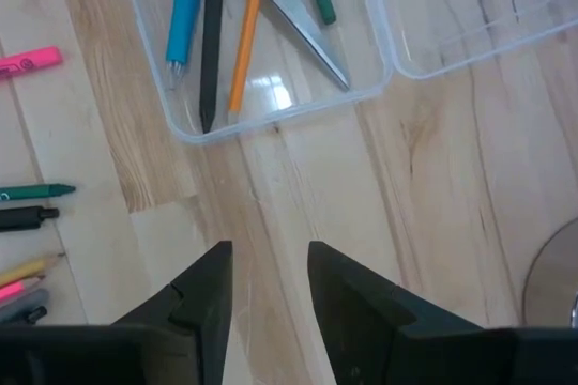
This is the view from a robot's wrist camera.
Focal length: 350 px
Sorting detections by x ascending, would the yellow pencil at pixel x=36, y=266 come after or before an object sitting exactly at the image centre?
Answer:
before
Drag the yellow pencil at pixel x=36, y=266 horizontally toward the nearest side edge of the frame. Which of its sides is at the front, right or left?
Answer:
left
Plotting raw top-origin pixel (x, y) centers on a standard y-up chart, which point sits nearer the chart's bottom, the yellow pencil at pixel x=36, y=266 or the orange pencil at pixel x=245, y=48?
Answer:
the orange pencil
